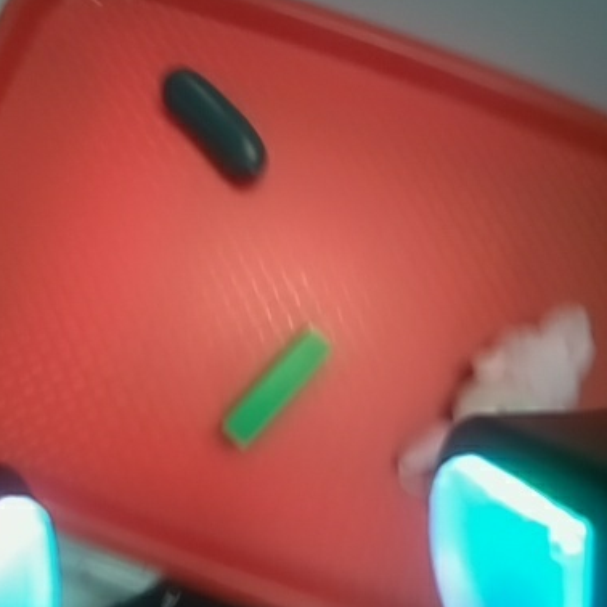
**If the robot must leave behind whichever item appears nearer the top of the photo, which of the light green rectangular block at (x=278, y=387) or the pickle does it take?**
the light green rectangular block

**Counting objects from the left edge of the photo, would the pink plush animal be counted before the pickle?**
no

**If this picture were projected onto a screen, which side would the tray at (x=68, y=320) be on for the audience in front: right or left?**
left

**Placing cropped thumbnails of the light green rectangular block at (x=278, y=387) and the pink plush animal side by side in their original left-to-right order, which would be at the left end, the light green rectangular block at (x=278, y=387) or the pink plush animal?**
the light green rectangular block

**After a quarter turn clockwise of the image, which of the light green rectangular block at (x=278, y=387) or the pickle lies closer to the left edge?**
the light green rectangular block

